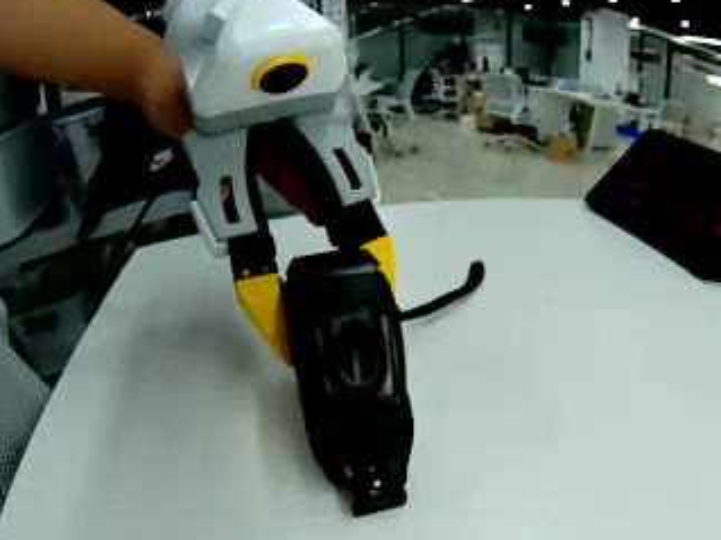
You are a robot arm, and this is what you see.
The z-distance from the camera to the spot at (14, 466) is 0.7 feet.
The spot at (89, 281) lies at a distance from the spot at (455, 116) of about 15.5 feet.
From where the picture was taken, the spot at (25, 392) is about 0.9 feet away.
The spot at (455, 116) appears at a camera distance of 17.3 feet.
Measured in 3D, the distance from the spot at (14, 466) to the spot at (396, 143) is 14.6 feet.
